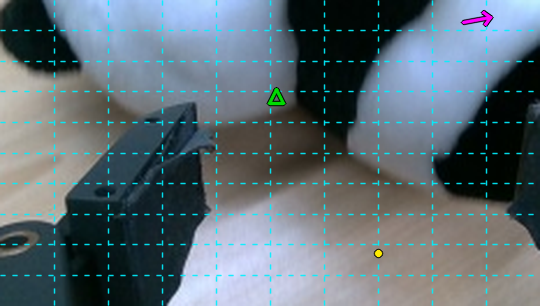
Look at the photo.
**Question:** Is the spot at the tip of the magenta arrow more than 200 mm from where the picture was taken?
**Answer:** nope

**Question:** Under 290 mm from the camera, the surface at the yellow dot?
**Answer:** yep

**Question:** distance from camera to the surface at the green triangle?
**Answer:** 170 mm

